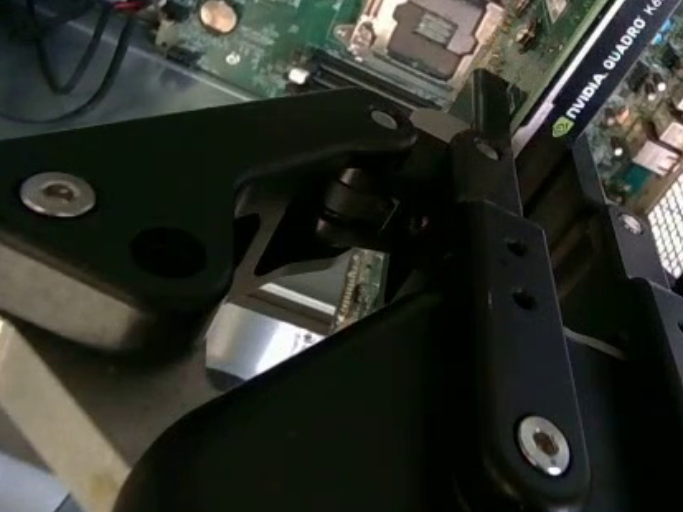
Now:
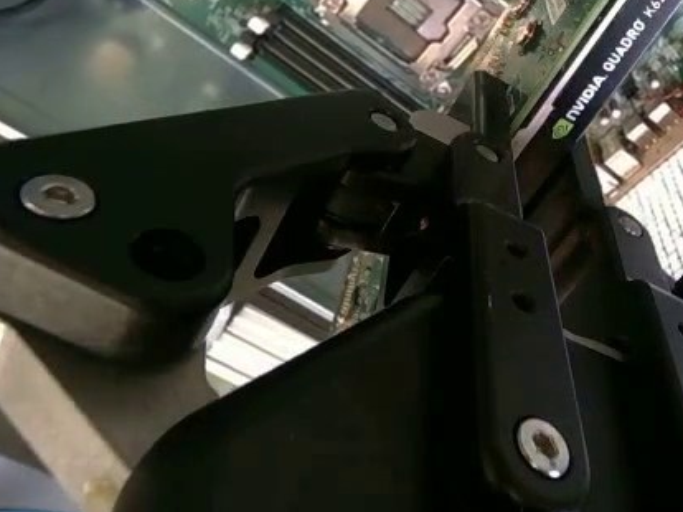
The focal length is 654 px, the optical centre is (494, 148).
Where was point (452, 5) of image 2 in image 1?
[476, 16]
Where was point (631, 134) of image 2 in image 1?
[681, 104]
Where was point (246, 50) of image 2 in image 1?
hidden
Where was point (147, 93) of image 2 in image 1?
hidden
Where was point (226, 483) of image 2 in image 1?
on the gripper
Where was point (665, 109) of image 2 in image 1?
out of view
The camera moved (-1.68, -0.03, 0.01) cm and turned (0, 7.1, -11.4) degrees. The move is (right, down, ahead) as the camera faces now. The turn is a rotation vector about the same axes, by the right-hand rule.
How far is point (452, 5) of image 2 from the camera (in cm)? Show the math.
Same point in image 1: (476, 16)
Lens distortion: small
Without the rotation = (476, 16) rotated by (0, -7.1, 11.4) degrees = (422, 6)
Disparity in x = 422 - 452 = -30 px
Pixels from centre = 422 - 494 = -72 px
Depth = (focal length * move right - pixels from centre * move ahead) / disparity = (654 * (-1.68) - (-72) * 0.01) / (-30) = (-1098.72 - (-0.72)) / (-30) = -1098 / (-30) = 36.6 cm
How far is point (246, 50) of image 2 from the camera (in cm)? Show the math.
Same point in image 1: hidden, so can't triangulate
Depth ~ 36.5 cm
